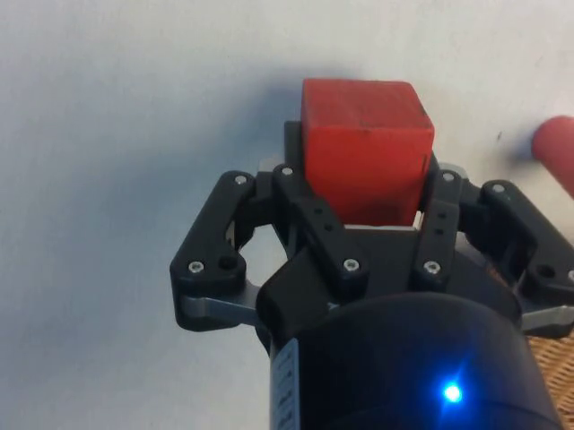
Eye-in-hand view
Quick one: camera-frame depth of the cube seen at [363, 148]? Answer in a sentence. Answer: It's about 18.0 cm away.
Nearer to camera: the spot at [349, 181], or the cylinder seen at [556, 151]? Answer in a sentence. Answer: The spot at [349, 181] is nearer.
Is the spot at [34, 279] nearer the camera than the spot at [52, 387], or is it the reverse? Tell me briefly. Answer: Going with the spot at [34, 279].
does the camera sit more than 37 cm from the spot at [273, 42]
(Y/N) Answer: N
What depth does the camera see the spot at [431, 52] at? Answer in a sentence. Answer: The spot at [431, 52] sits about 27.1 cm away.
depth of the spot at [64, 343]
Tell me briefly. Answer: 37.0 cm or so.
